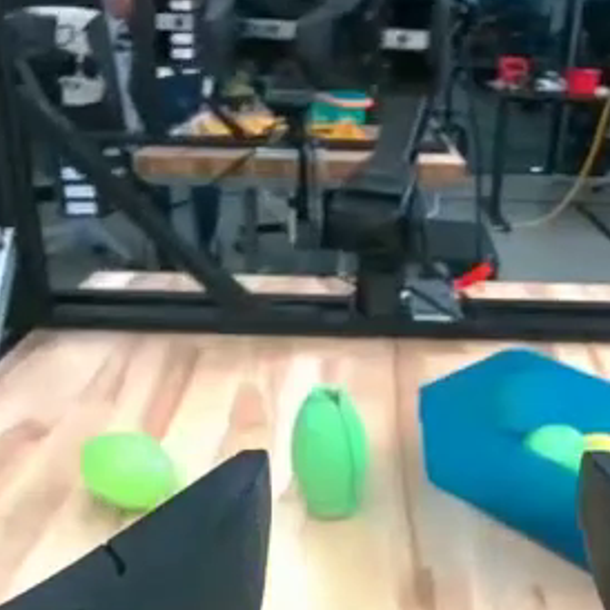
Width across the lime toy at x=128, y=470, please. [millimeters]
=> 59 millimeters.
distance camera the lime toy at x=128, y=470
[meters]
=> 0.465 meters.
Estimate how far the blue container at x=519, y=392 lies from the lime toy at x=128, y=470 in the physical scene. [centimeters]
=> 30.0 centimeters.
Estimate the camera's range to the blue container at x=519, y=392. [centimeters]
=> 57.8 centimeters.
